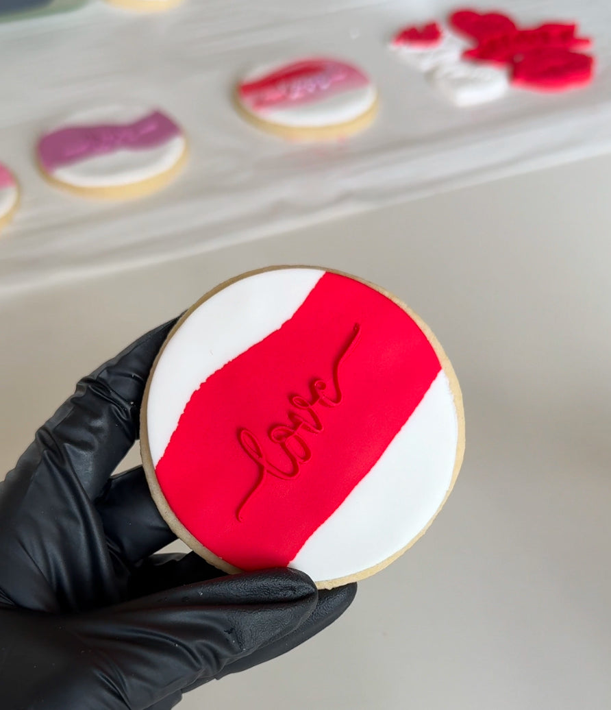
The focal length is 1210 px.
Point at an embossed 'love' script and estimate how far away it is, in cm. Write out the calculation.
Pixel: (294, 432)
Opposite edges: (235, 516), (359, 326)
Apparent size = sqrt((359 - 235)^2 + (516 - 326)^2) = 227 px
True size: about 5.3 cm
Distance = focal length * true size / apparent size = 1210 * 5.3 / 227 = 28.3 cm
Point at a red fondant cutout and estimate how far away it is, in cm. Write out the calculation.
Pixel: (262, 403)
Opposite edges: (194, 535), (400, 310)
Apparent size = sqrt((400 - 194)^2 + (535 - 310)^2) = 305 px
True size: about 7.1 cm
Distance = focal length * true size / apparent size = 1210 * 7.1 / 305 = 28.2 cm
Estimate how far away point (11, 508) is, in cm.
28.4
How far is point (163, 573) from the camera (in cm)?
30.9
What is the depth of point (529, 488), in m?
0.340
